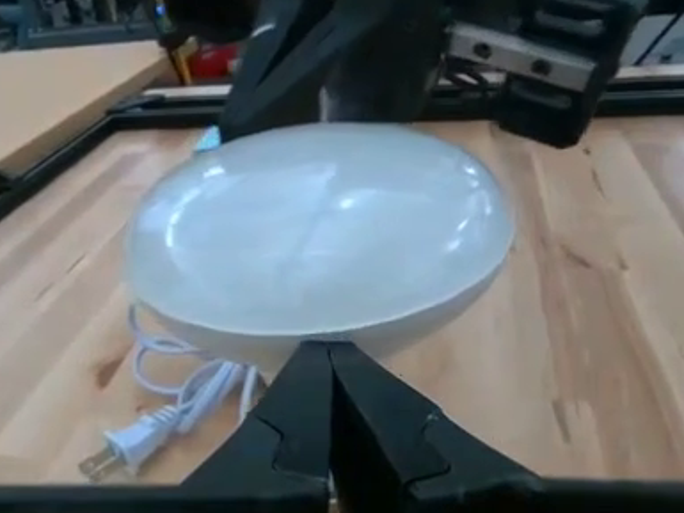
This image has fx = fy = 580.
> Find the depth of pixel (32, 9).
2.602 meters
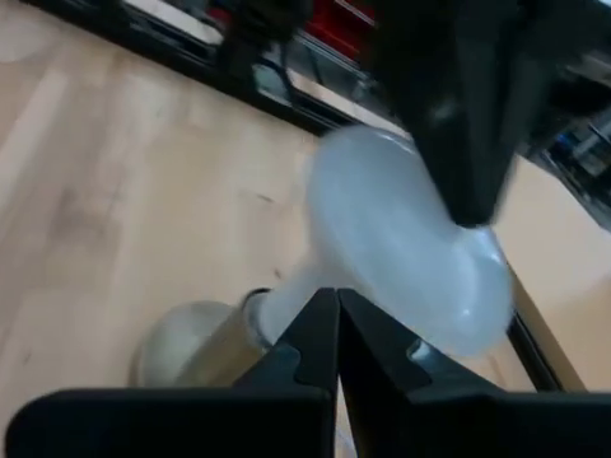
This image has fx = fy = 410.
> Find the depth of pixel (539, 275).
0.648 meters
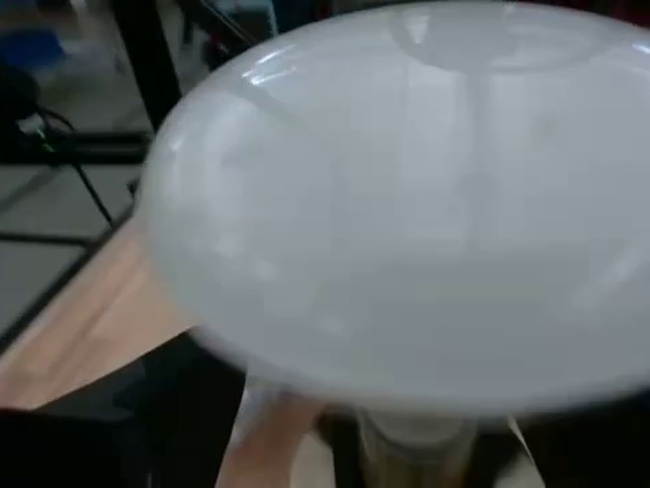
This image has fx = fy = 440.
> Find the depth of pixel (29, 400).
0.284 meters
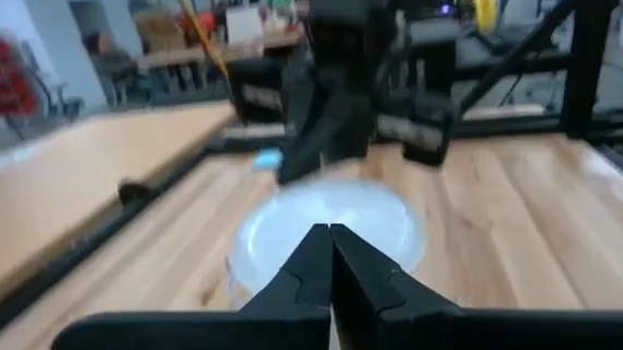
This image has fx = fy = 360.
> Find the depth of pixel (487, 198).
0.466 meters
